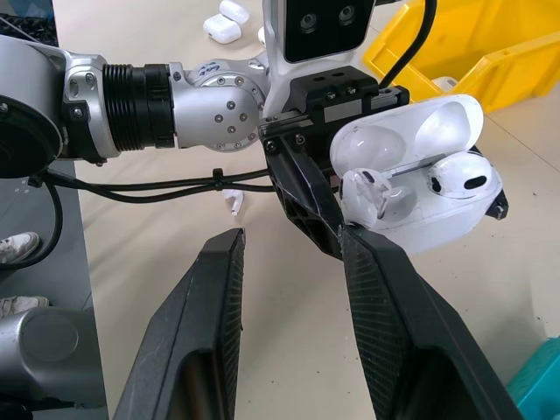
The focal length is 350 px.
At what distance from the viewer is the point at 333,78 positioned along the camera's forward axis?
0.166m

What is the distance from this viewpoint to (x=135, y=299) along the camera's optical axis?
0.879 feet

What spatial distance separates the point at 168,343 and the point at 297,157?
0.355 feet

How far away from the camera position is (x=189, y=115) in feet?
0.713

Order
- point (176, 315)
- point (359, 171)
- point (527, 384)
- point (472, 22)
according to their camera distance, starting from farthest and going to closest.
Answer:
point (472, 22)
point (527, 384)
point (359, 171)
point (176, 315)

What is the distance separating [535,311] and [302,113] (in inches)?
8.89

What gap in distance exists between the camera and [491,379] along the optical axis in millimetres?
55

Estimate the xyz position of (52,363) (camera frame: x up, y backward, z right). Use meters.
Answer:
(-0.159, -0.351, -0.230)

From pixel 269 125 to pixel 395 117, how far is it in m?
0.067

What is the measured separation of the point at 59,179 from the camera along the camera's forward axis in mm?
243

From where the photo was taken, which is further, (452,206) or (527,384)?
(527,384)

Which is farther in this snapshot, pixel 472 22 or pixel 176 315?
pixel 472 22

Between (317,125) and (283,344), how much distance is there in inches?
6.09

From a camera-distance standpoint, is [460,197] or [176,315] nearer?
[176,315]

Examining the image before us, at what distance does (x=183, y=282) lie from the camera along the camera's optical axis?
2.81 inches

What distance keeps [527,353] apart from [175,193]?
28.8 centimetres

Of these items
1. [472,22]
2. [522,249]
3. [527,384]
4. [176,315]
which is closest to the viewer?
[176,315]

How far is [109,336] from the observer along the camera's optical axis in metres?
0.253

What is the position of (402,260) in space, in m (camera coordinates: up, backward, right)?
(-0.011, -0.073, 0.027)

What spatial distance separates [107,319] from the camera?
0.260 m

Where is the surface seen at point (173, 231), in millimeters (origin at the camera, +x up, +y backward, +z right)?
(-19, -301, -89)

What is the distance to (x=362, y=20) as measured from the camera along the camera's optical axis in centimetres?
15.1

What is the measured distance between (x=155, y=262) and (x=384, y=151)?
0.740 feet
